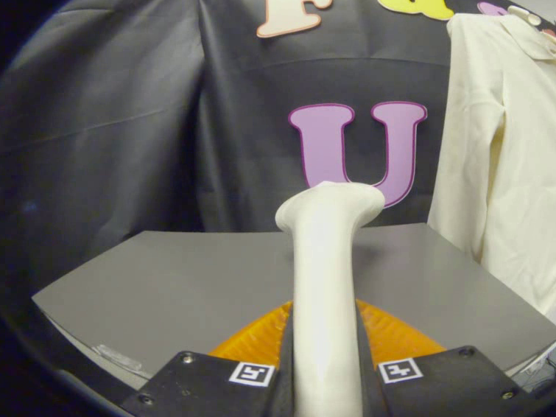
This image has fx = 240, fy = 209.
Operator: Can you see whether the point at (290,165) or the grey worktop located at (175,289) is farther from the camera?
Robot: The point at (290,165) is the more distant one.
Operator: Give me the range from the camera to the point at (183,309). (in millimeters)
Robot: Roughly 200 millimeters from the viewpoint.
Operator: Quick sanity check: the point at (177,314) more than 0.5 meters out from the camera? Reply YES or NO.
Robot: NO
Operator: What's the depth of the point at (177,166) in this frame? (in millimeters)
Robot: I'd say 477 millimeters.
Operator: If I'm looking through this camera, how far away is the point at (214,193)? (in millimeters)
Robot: About 549 millimeters from the camera.
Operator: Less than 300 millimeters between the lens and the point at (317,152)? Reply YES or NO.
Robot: NO
